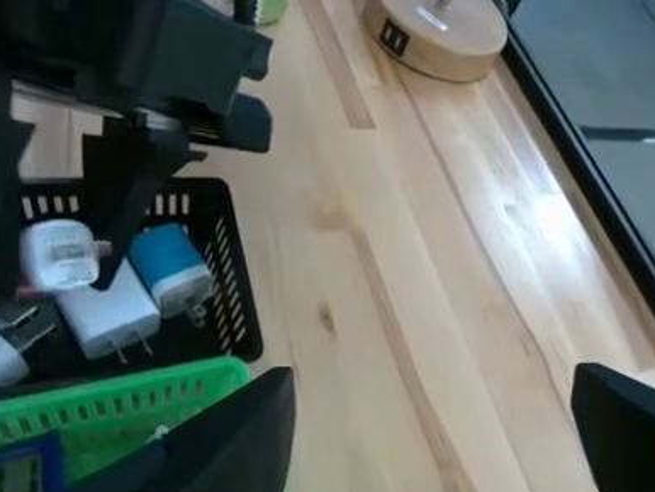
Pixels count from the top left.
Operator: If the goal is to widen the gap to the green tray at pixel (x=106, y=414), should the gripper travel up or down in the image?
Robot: Up.
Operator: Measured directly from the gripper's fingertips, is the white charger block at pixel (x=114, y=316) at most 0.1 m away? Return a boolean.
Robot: False
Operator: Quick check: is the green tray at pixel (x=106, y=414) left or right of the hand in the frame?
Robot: Left.
